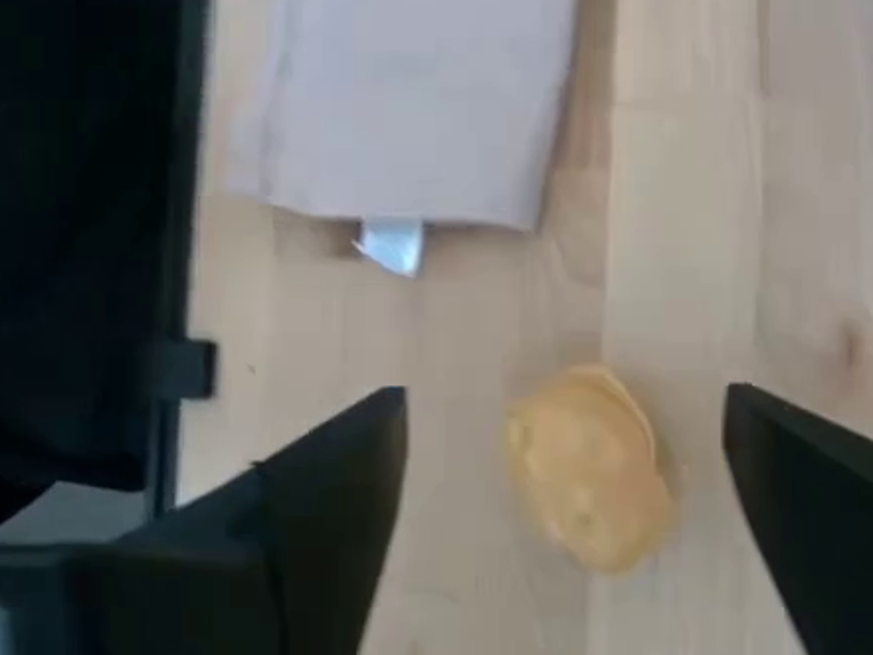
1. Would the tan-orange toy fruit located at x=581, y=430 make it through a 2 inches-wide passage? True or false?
true
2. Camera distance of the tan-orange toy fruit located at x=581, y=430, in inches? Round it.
7 inches
